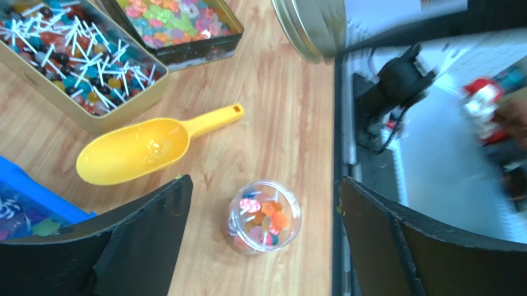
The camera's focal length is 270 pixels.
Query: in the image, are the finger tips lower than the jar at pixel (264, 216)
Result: no
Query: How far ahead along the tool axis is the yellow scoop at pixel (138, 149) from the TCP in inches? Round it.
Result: ~5 in
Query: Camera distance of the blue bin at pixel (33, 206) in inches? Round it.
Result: ~10 in
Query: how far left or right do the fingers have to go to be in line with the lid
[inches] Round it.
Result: right: 1 in
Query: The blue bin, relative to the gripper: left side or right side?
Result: left
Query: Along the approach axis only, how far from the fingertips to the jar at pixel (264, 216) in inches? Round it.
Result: ~3 in
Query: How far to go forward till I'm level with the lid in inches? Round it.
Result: ~3 in
